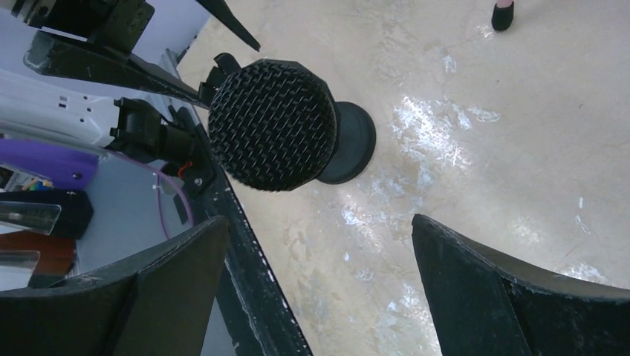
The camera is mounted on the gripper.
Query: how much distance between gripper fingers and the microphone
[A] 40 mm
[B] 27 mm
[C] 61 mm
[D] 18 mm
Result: [C]
